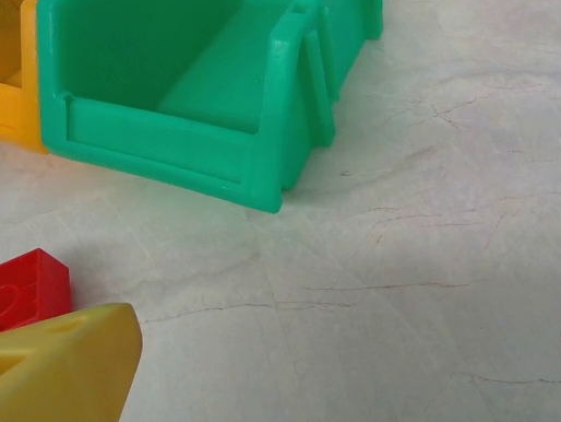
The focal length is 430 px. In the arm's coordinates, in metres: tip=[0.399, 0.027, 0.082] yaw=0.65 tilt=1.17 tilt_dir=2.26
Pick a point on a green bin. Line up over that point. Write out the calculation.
Green bin: at (218, 53)
Where the gripper would land: (369, 398)
Offset right in the picture ≈ -0.088 m
Offset up in the picture ≈ 0.195 m
Picture right, in the arm's axes = (cos(yaw), sin(yaw)) = (cos(0.65), sin(0.65)) = (0.796, 0.605)
Picture up, in the arm's axes = (-sin(yaw), cos(yaw)) = (-0.605, 0.796)
Move = offset right * picture right + offset up * picture up = -0.088 * (0.796, 0.605) + 0.195 * (-0.605, 0.796) = (-0.188, 0.102) m
Target = tip + move = (0.399, 0.027) + (-0.188, 0.102) = (0.211, 0.129) m
Length of the move = sqrt((-0.188)^2 + 0.102^2) = 0.214 m
Already lined up (within 0.02 m)? 0.214 >= 0.02, so no
